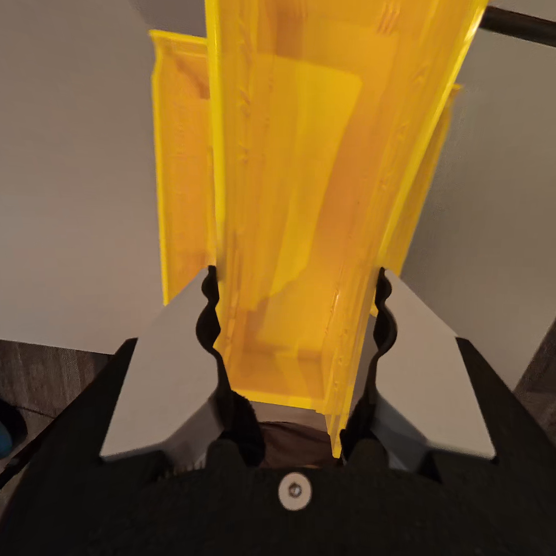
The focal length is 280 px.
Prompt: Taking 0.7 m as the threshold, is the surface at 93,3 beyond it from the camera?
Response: no

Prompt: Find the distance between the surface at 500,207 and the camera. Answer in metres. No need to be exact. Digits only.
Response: 0.42

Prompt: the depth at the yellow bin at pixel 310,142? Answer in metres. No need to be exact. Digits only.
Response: 0.22

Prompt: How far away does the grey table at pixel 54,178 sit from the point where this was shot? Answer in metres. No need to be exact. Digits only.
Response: 0.46

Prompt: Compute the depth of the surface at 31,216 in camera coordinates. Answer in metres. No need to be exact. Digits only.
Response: 0.48

